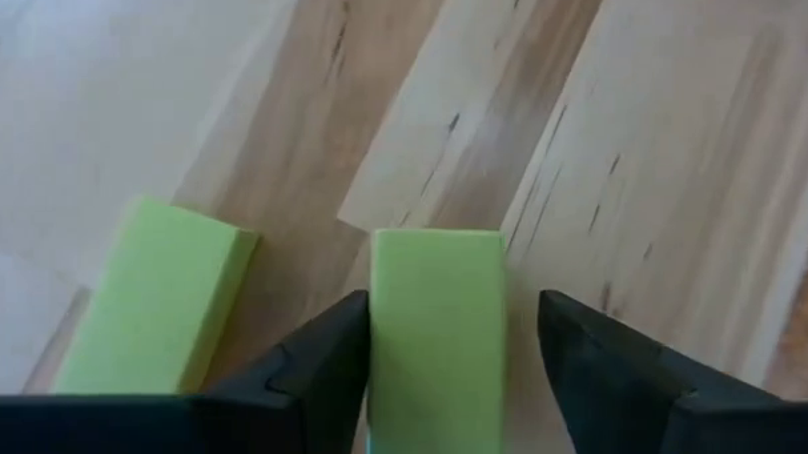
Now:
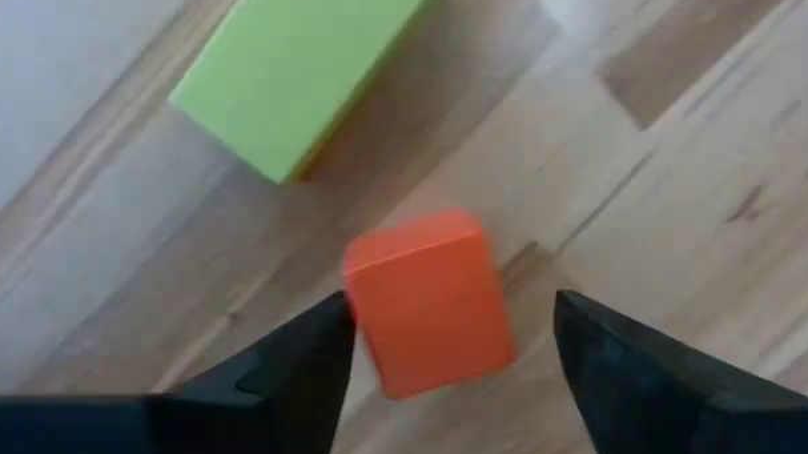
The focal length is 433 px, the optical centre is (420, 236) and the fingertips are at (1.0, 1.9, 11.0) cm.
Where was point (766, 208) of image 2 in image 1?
[624, 301]
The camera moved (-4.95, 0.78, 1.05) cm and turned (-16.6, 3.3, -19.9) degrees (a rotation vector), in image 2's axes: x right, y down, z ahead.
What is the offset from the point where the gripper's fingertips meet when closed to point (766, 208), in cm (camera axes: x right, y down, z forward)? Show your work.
In image 1: (624, 301)
Lens distortion: small
With the camera's turn undone = (624, 301) rotated by (16.6, -3.3, 19.9) degrees = (579, 236)
Disparity in x = 579 − 766 = -187 px
Pixels from centre = 579 − 420 = 159 px
Depth = (focal length × move right − pixels from centre × move ahead) ÷ disparity = (433 × (-4.95) − 159 × 1.05) ÷ (-187) = (-2143.35 − 166.95) ÷ (-187) = -2310.3 ÷ (-187) = 12.4 cm
Right of the camera = (x − centre x) × depth ÷ focal length = (766 − 420) × 12.4 ÷ 433 = 9.9 cm
Down from the camera = (y − centre y) × depth ÷ focal length = (208 − 236) × 12.4 ÷ 433 = -0.8 cm
From the fingertips = (right, down, depth) − fingertips = (9.9, -0.8, 12.4) − (1.0, 1.9, 11.0) = (8.9, -2.7, 1.4) cm
Between the fingers? no
